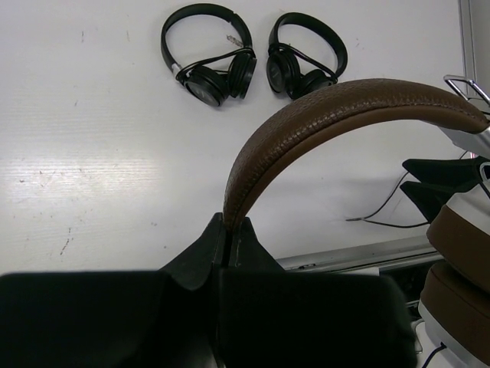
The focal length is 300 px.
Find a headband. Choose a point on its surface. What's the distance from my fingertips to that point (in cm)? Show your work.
Where the fingertips would meet: pixel (232, 220), depth ≈ 14.9 cm
Headband: pixel (329, 112), depth ≈ 10.5 cm
Forward = object depth − fingertip depth = 10.5 − 14.9 = -4.4 cm
Right of the fingertips ≈ 3.6 cm
Down from the fingertips ≈ -4.3 cm
Straight-line distance = √(forward² + right² + down²) = √((-4.4)² + 3.6² + (-4.3)²) = 7.1 cm
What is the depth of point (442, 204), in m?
0.34
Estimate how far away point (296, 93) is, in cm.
50.9
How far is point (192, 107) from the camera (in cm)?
49.4
